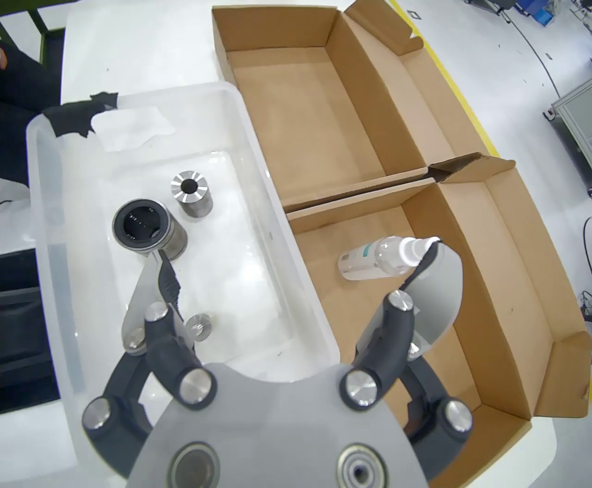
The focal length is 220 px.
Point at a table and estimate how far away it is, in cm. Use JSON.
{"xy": [138, 40], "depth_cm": 33.7}
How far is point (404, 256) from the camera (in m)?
0.19
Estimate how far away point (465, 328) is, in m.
0.29
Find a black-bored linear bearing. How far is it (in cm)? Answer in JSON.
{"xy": [148, 228], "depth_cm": 24.3}
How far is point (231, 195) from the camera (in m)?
0.30
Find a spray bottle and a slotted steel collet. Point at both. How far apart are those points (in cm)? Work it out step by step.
Spray bottle: pixel (369, 259), depth ≈ 22.3 cm
Slotted steel collet: pixel (190, 194), depth ≈ 23.6 cm
Offset across the image ≈ 19.9 cm
Depth offset = 23.6 − 22.3 = 1.3 cm
Total distance = √(offset across the image² + depth offset²) = √(19.9² + 1.3²) = 19.9 cm
